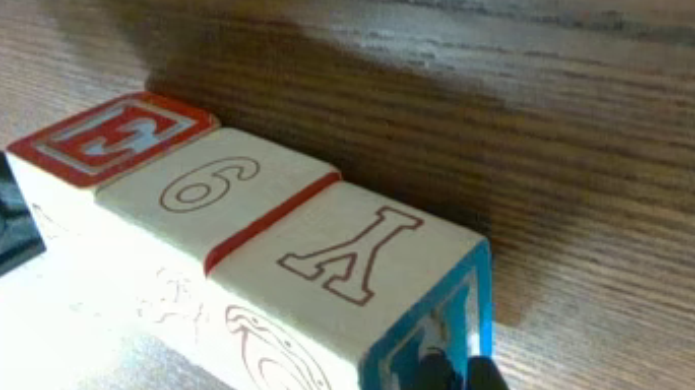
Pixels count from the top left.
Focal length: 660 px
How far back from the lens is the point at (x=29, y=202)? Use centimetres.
14.5 centimeters.

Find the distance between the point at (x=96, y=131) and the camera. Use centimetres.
14.0 centimeters.

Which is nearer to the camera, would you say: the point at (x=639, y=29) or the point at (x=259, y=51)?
The point at (x=639, y=29).

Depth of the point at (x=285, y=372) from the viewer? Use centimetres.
9.8 centimeters.

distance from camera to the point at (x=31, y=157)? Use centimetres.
13.5 centimeters.

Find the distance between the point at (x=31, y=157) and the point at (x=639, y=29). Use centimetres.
11.3 centimeters.

